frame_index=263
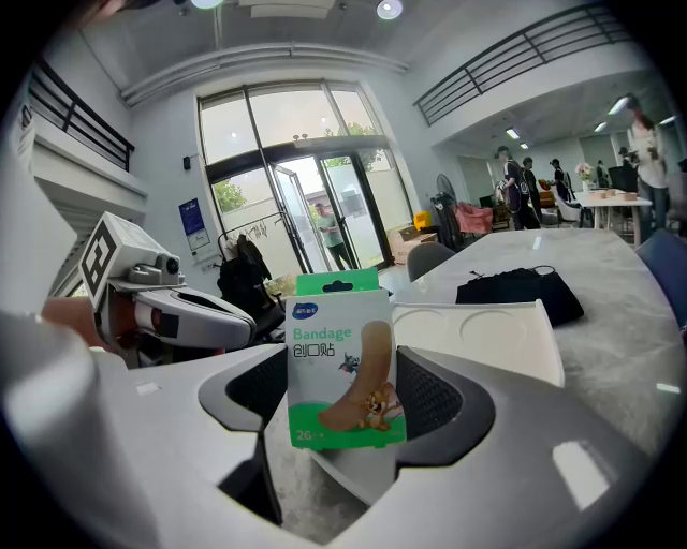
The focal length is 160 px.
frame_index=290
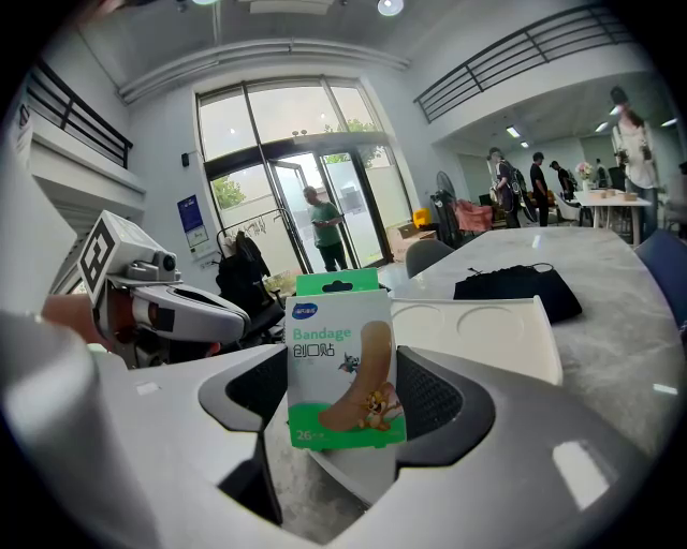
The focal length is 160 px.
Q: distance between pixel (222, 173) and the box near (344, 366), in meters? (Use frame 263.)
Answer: 3.05 m.
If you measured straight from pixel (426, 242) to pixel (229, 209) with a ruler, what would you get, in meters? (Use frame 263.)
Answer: 2.60 m.
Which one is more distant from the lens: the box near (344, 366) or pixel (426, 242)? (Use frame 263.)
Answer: Pixel (426, 242).
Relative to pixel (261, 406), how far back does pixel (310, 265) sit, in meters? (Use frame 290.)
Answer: 2.43 m.
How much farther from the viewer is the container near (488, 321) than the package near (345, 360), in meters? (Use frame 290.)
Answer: 0.06 m.
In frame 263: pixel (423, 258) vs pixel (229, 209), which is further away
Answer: Pixel (229, 209).
